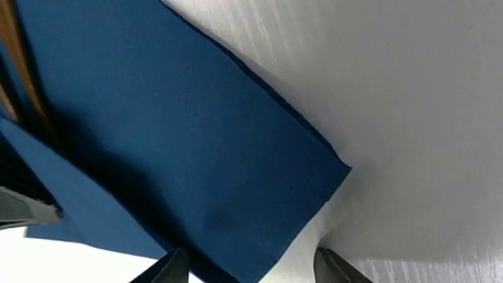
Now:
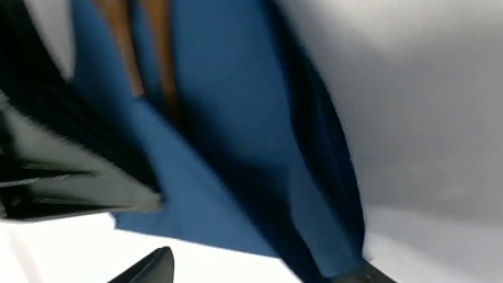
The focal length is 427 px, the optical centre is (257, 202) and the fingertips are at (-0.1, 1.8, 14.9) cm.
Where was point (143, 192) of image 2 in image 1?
[36, 205]
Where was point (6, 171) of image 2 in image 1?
out of view
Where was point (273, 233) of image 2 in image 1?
[166, 238]
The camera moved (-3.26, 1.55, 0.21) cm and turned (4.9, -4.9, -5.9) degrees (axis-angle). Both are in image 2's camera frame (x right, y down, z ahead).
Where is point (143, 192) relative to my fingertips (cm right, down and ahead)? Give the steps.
Same point in image 1: (36, 205)
Lens distortion: small
Without the rotation = (36, 205) rotated by (-4.9, 4.9, 5.9) degrees = (79, 221)
Shift in x = 79 - 143 = -64 px
Pixels from centre = 79 - 257 = -178 px
Depth = (focal length · move right - pixels from centre · move ahead) / shift = (427 · (-3.26) - (-178) · 0.21) / (-64) = (-1392.02 - (-37.38)) / (-64) = -1354.64 / (-64) = 21.2 cm
Right of the camera = (x - centre x) · depth / focal length = (143 - 257) · 21.2 / 427 = -5.7 cm
Down from the camera = (y - centre y) · depth / focal length = (192 - 202) · 21.2 / 427 = -0.5 cm
From the fingertips = (right, down, depth) - fingertips = (-5.7, -0.5, 21.2) - (-0.1, 1.8, 14.9) = (-5.6, -2.3, 6.3) cm
Between the fingers? no
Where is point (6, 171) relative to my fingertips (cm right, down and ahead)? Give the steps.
Same point in image 1: out of view, so can't triangulate
Depth ≈ 20.9 cm
Right of the camera = (x - centre x) · depth / focal length = (6 - 257) · 20.9 / 427 = -12.3 cm
Down from the camera = (y - centre y) · depth / focal length = (171 - 202) · 20.9 / 427 = -1.5 cm
From the fingertips = (right, down, depth) - fingertips = (-12.3, -1.5, 20.9) - (-0.1, 1.8, 14.9) = (-12.2, -3.3, 6.0) cm
Between the fingers? no
